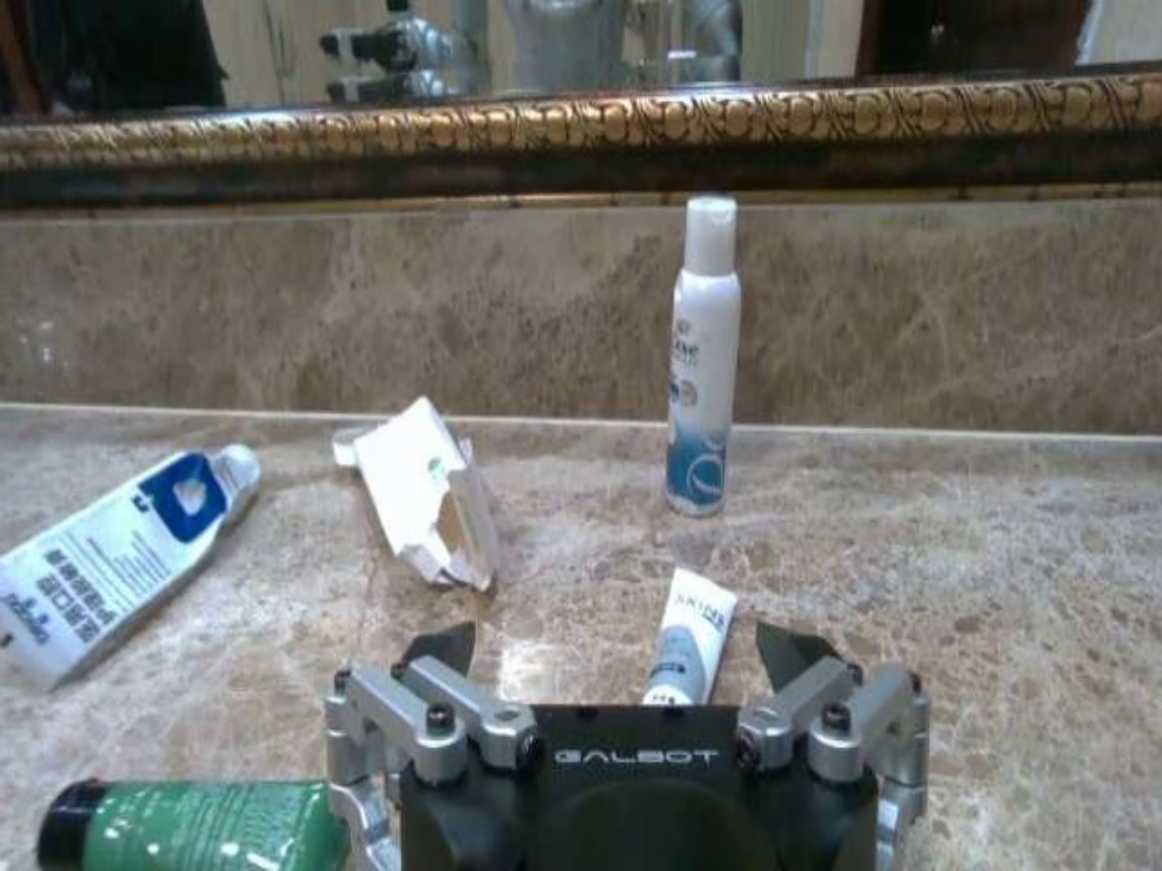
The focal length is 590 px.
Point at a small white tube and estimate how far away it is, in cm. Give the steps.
Location: (694, 636)
Edge pixels: (659, 634), (722, 651)
Size in the image = sqrt((722 - 659)**2 + (651 - 634)**2) = 65 px
Actual size ~ 3.0 cm
Distance = focal length * actual size / size in the image = 590 * 3.0 / 65 = 27.2 cm
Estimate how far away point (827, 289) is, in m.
0.41
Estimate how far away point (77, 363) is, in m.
0.52
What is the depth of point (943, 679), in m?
0.26
